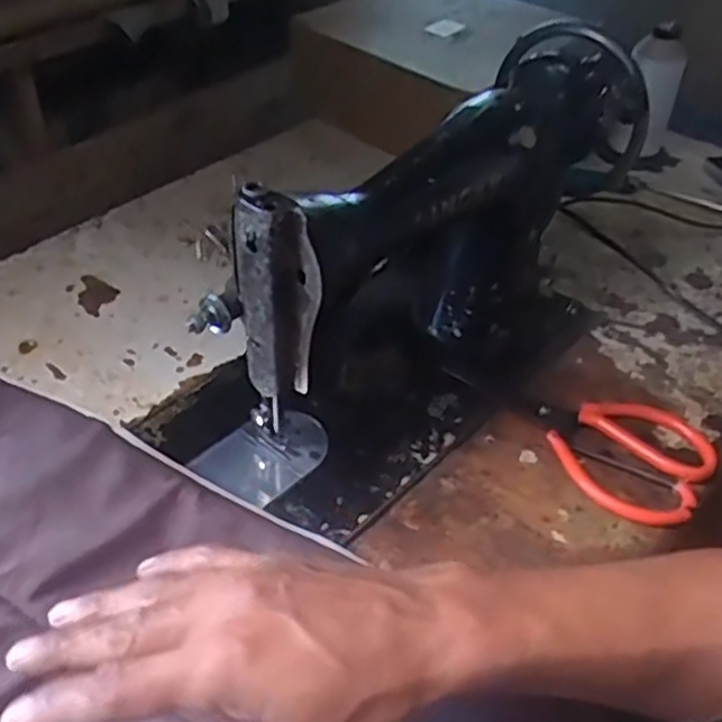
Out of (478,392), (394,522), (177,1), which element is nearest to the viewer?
(394,522)

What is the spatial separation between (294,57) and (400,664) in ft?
2.511

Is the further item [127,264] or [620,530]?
[127,264]

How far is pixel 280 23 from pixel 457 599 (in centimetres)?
73.7

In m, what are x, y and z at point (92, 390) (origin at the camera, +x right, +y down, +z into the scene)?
(-0.201, 0.022, 0.566)

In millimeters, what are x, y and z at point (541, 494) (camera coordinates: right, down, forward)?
(122, 90, 512)

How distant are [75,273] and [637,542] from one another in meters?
0.501

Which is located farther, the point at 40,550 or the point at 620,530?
the point at 620,530

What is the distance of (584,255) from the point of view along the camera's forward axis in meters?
0.715

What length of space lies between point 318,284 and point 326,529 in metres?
0.161

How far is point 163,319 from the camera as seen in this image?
2.049ft

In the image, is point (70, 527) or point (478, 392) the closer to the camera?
point (70, 527)

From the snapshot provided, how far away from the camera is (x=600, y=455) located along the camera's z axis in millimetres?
541

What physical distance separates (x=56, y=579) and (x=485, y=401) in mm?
320

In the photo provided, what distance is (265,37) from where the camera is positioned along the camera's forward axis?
873 millimetres

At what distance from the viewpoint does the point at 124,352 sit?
0.595 m

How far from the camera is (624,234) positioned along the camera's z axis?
2.428ft

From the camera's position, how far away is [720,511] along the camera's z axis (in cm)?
70.2

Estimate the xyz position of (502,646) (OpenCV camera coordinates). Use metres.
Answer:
(0.056, 0.113, 0.298)

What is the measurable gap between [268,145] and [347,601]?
0.638 meters

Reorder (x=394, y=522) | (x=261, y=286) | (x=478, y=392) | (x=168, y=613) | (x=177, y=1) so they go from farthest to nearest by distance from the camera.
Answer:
(x=177, y=1) → (x=478, y=392) → (x=394, y=522) → (x=261, y=286) → (x=168, y=613)

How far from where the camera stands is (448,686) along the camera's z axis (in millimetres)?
291

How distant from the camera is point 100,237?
70.1cm
